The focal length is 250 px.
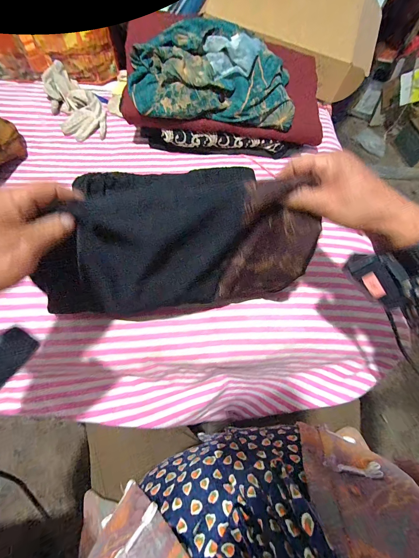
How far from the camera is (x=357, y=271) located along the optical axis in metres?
0.264

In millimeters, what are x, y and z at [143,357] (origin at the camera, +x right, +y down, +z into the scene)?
(-100, 119, 380)

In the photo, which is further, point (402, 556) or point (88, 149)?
point (88, 149)

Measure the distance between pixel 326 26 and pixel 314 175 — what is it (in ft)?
2.270

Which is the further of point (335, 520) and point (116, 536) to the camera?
point (116, 536)

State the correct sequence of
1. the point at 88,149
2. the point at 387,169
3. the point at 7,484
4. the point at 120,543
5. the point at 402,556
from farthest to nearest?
1. the point at 387,169
2. the point at 7,484
3. the point at 88,149
4. the point at 120,543
5. the point at 402,556

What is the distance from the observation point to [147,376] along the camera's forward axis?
415 millimetres

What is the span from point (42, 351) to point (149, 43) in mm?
553

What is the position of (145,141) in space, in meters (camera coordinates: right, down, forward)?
(-0.142, -0.303, 0.554)

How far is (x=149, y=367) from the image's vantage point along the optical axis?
0.394 metres

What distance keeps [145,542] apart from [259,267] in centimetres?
27.9

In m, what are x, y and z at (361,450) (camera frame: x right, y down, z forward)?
(0.144, 0.163, 0.238)

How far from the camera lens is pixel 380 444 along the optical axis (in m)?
0.891

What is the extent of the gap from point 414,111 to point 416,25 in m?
0.577

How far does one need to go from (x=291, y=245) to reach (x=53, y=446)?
95.7cm

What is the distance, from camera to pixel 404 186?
1.551 metres

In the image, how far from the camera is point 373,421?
0.911 meters

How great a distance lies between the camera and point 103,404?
0.410 metres

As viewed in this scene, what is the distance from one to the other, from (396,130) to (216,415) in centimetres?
223.1

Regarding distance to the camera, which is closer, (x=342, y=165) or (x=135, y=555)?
(x=135, y=555)

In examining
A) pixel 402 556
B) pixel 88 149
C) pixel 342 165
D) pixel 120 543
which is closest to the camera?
pixel 402 556

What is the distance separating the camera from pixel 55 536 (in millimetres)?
688

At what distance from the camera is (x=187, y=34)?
0.426 metres
